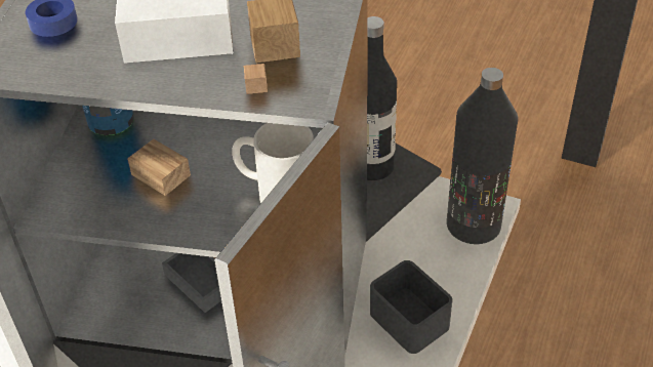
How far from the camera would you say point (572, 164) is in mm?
2845

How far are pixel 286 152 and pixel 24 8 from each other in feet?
1.206

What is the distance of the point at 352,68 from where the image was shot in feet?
3.604

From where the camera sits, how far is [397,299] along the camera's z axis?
1428 millimetres

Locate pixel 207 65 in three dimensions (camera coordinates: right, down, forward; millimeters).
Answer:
(-133, -132, 1057)

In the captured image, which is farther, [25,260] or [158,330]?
[158,330]

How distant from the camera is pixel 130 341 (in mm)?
1377

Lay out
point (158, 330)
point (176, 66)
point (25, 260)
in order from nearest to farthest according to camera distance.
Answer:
1. point (176, 66)
2. point (25, 260)
3. point (158, 330)

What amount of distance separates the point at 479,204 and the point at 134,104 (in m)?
0.615

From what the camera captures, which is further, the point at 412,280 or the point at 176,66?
the point at 412,280

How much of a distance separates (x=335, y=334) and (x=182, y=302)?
1.003 ft

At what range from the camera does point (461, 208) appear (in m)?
1.457

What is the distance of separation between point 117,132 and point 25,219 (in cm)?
18.3

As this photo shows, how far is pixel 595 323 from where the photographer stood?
2447mm

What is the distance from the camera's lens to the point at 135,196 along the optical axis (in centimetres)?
124.9

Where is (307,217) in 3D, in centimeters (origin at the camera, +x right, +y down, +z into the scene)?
(-2.0, 3.6, 99.0)

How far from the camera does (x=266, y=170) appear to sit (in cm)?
116.4
